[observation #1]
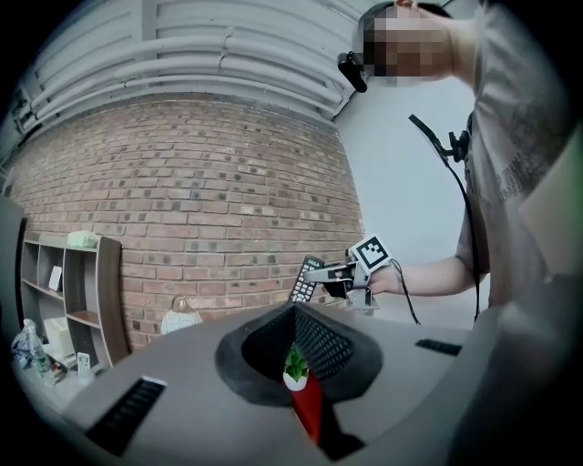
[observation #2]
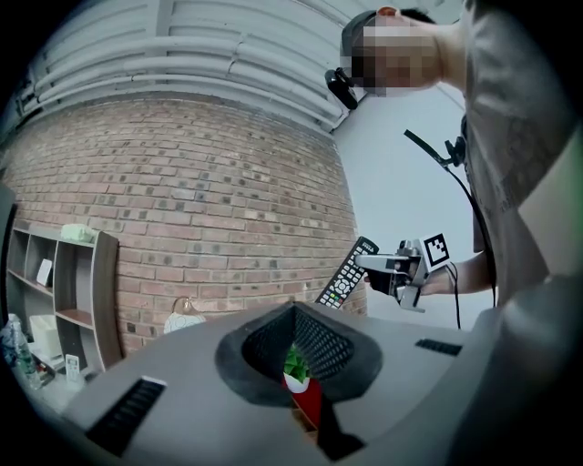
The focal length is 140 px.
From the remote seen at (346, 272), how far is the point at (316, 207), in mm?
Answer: About 678 mm
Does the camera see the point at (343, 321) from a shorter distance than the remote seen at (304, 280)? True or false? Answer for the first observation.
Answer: True
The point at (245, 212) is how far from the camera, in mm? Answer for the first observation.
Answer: About 641 mm
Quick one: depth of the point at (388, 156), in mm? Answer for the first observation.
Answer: About 805 mm
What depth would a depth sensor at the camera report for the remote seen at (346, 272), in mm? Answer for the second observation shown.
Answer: About 266 mm
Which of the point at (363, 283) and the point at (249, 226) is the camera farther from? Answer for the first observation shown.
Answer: The point at (249, 226)
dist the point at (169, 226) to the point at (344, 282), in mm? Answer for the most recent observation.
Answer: About 682 mm
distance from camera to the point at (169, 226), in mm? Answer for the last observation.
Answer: About 472 mm
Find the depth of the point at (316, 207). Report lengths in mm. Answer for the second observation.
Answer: About 894 mm
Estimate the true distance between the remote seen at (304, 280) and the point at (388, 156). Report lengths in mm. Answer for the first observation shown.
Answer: About 1067 mm
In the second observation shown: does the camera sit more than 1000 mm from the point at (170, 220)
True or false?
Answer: False
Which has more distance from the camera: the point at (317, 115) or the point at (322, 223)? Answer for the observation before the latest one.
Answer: The point at (317, 115)
